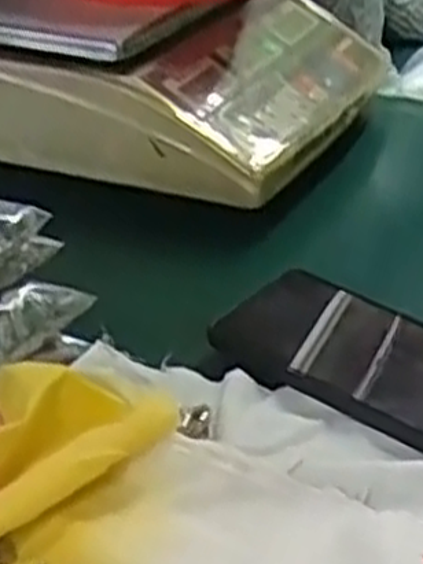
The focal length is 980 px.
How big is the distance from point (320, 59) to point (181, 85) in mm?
150

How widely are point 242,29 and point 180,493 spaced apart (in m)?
0.419

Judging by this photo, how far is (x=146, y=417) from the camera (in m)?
0.425

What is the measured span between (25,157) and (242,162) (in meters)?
0.165

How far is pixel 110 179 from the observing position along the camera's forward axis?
68.1cm

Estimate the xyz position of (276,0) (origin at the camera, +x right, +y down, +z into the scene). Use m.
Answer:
(0.052, -0.212, 0.786)

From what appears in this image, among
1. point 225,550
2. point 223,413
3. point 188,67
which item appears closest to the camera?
point 225,550

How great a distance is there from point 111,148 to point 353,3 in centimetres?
30.6

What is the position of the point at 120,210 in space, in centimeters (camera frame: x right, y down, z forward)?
(-6.0, -4.6, 68.0)

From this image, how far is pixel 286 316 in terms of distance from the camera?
517 mm

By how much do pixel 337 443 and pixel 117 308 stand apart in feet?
0.889

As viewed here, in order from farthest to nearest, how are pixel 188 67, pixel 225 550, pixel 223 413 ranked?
pixel 188 67 → pixel 223 413 → pixel 225 550

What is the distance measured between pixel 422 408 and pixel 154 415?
12.6 centimetres

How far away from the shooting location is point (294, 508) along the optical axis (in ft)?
1.332

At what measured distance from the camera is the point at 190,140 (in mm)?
628

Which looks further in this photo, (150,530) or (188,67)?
(188,67)

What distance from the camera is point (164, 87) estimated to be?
64.5 centimetres

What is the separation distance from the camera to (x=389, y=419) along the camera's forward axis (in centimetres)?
45.1

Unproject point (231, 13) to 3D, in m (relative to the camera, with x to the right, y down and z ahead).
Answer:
(0.016, -0.187, 0.727)

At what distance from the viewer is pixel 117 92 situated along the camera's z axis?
2.076 feet

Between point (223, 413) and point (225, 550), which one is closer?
point (225, 550)

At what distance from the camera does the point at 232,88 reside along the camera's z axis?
2.235 ft

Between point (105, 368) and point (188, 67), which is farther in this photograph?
point (188, 67)
